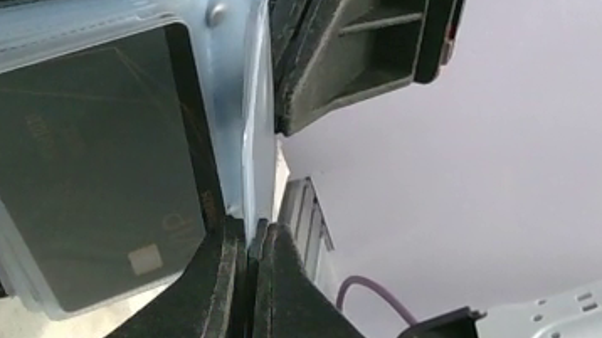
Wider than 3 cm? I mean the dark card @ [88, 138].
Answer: yes
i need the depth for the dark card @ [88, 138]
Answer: approx. 0.161 m
